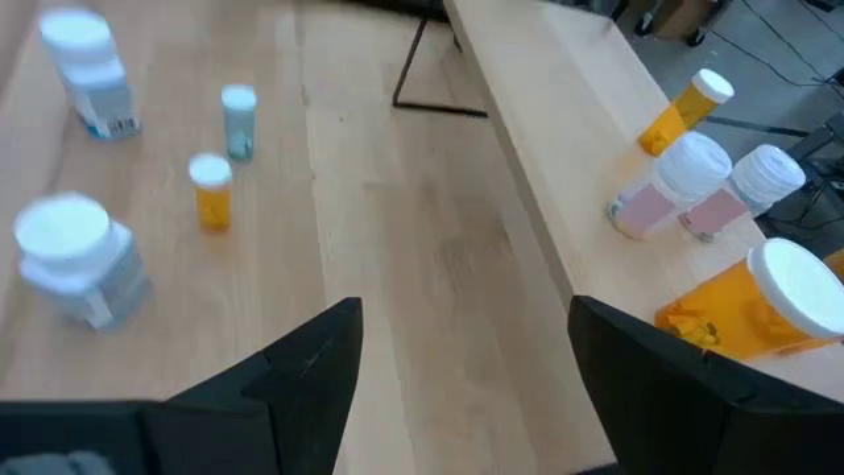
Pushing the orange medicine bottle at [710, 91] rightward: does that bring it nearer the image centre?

no

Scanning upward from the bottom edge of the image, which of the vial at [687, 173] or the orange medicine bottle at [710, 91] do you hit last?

the orange medicine bottle

